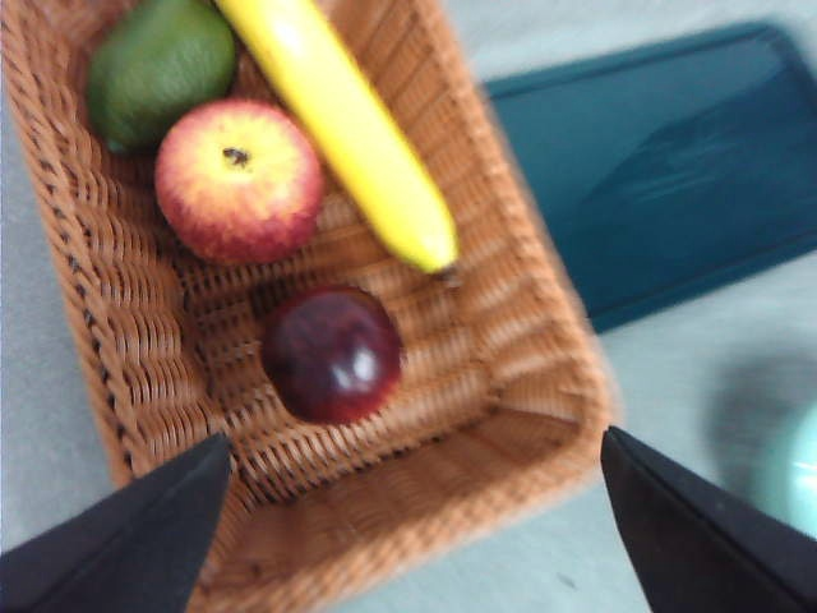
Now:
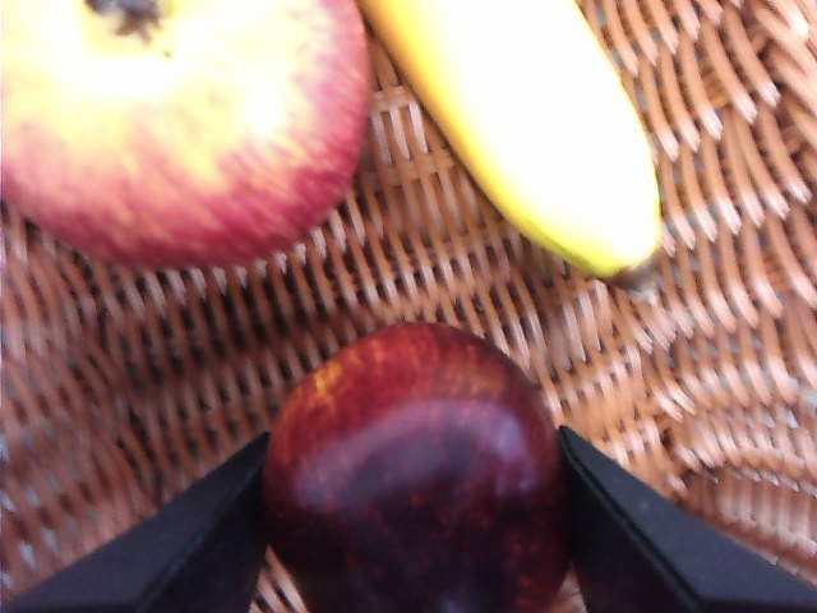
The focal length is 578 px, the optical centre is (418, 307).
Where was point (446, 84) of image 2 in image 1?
[356, 189]
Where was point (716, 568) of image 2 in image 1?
on the gripper
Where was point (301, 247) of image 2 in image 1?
[289, 265]
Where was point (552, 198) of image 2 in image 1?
[403, 234]
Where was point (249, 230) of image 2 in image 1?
[273, 237]
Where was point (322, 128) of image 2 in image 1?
[303, 199]
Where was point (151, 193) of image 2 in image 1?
[240, 218]
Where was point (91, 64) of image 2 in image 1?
[224, 172]
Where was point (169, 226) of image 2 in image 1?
[245, 230]
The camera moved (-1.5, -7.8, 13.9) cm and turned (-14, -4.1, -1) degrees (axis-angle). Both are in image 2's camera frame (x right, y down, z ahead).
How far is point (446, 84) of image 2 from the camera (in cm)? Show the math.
In image 1: (356, 189)
Lens distortion: small
With the camera's turn undone = (356, 189) rotated by (14, 4.1, 1) degrees = (398, 31)
Disparity in y = 31 - 84 = -53 px
Pixels from centre = 31 - 307 = -276 px
Depth = (focal length * move down - pixels from centre * move ahead) / disparity = (578 * (-7.8) - (-276) * 13.9) / (-53) = (-4508.4 - (-3836.4)) / (-53) = -672 / (-53) = 12.7 cm
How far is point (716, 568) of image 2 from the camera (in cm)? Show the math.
In image 1: it moves with the camera, so can't triangulate
Depth by eye ~ 7.2 cm
